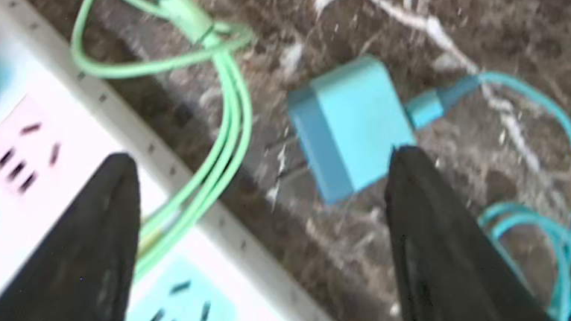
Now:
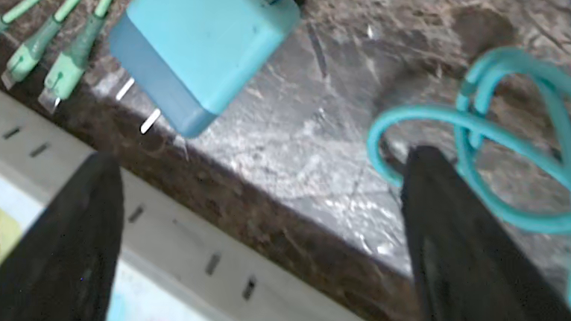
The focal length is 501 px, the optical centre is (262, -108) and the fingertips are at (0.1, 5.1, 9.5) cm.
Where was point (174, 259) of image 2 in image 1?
[274, 287]
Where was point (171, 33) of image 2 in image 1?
[348, 128]
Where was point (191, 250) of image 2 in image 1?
[280, 283]
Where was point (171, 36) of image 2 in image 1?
[347, 130]
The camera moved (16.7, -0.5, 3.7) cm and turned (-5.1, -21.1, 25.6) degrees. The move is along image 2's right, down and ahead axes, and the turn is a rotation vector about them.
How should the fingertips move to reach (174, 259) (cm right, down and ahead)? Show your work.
Same point in image 1: (274, 287)
Lens distortion: small
With the camera's turn undone = (274, 287) rotated by (5.1, 21.1, -25.6) degrees = (638, 182)
Shift in x = 638 − 174 = 464 px
Pixels from centre = 638 − 262 = 376 px
Depth = (focal length × move right − pixels from centre × move ahead) ÷ shift = (501 × 16.7 − 376 × 3.7) ÷ 464 = (8366.7 − 1391.2) ÷ 464 = 6975.5 ÷ 464 = 15.0 cm
Right of the camera ≈ -2.6 cm
Down from the camera ≈ 10.3 cm
Offset = (right, down, depth) − fingertips = (-2.6, 10.3, 15.0) − (0.1, 5.1, 9.5) = (-2.7, 5.2, 5.5) cm
Between the fingers? no
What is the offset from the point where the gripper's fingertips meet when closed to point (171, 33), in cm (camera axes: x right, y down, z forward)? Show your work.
Same point in image 1: (348, 128)
Lens distortion: small
With the camera's turn undone = (348, 128) rotated by (5.1, 21.1, -25.6) degrees = (653, 1)
Shift in x = 653 − 171 = 482 px
Pixels from centre = 653 − 262 = 391 px
Depth = (focal length × move right − pixels from centre × move ahead) ÷ shift = (501 × 16.7 − 391 × 3.7) ÷ 482 = (8366.7 − 1446.7) ÷ 482 = 6920 ÷ 482 = 14.4 cm
Right of the camera ≈ -2.6 cm
Down from the camera ≈ 3.8 cm
Offset = (right, down, depth) − fingertips = (-2.6, 3.8, 14.4) − (0.1, 5.1, 9.5) = (-2.7, -1.3, 4.9) cm
Between the fingers? no
